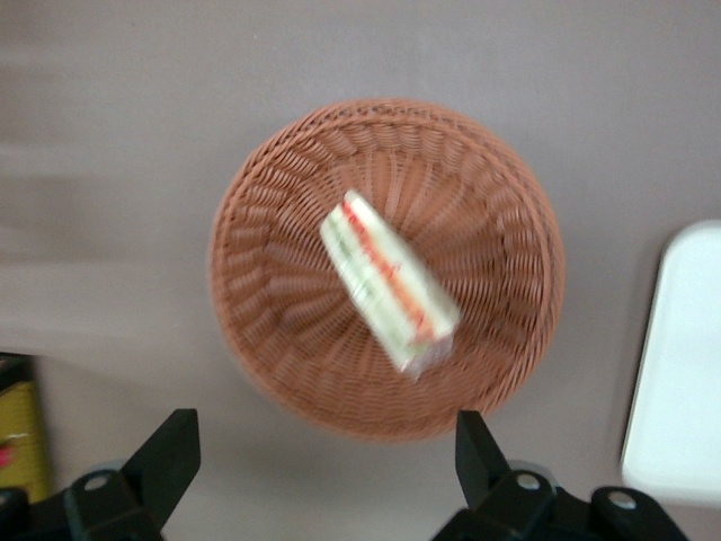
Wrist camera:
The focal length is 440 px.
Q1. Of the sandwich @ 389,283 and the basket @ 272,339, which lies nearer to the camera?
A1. The sandwich.

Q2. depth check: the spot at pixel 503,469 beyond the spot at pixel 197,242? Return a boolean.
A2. False

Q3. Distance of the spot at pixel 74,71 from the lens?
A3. 15.6in.

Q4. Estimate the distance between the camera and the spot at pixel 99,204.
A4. 16.8in.

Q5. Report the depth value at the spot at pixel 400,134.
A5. 13.5in.

